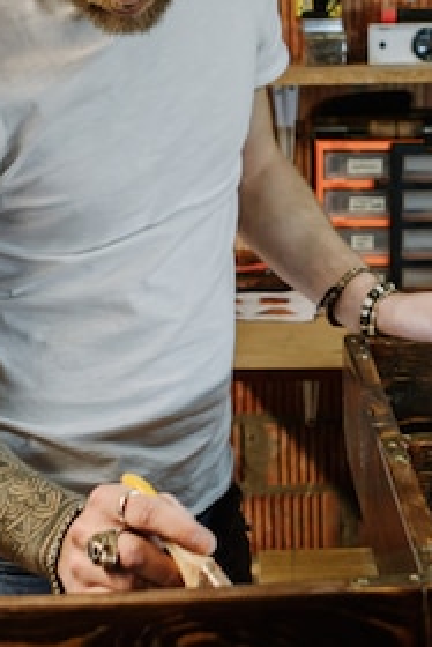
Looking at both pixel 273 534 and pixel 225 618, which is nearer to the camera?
pixel 225 618

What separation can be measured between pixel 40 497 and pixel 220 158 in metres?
0.53

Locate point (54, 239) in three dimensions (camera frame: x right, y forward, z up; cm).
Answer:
(-17, 167, 9)

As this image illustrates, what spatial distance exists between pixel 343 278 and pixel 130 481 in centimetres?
68

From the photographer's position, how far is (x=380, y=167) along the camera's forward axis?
290 cm

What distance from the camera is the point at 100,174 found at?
5.43 ft

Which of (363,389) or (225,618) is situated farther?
(363,389)

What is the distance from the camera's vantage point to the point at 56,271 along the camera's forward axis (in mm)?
1676

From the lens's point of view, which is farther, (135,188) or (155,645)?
(135,188)

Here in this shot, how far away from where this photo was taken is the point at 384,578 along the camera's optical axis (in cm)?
122

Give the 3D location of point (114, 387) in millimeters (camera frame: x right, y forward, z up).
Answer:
(-112, 1733, -69)

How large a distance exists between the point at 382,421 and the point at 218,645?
496mm

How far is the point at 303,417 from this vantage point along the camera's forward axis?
325cm

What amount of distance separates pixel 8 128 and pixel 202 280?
1.03 feet

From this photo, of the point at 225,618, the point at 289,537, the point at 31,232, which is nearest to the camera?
the point at 225,618

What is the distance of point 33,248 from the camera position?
167 cm

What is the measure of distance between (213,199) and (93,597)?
707 millimetres

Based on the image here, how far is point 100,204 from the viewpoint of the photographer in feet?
5.46

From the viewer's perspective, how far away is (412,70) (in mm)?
2875

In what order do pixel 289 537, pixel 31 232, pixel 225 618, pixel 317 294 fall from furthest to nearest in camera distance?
pixel 289 537
pixel 317 294
pixel 31 232
pixel 225 618

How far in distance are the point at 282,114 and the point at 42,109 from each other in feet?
4.92

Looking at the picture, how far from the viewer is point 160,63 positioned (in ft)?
5.57

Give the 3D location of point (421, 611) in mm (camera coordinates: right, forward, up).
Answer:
(157, 1203, -218)
